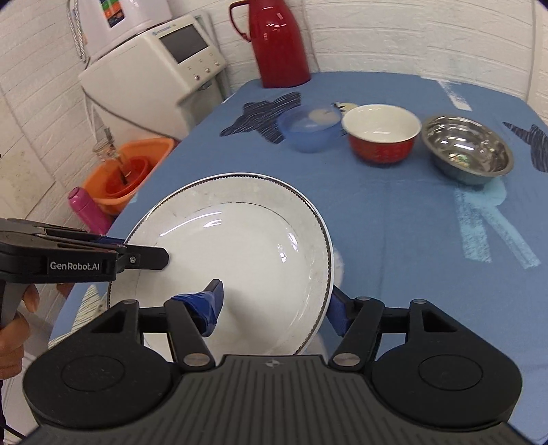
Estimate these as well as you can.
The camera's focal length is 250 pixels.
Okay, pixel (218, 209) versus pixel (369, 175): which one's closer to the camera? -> pixel (218, 209)
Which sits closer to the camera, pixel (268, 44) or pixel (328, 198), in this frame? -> pixel (328, 198)
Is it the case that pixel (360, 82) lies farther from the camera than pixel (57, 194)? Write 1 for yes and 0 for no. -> 0
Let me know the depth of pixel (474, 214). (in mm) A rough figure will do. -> 235 mm
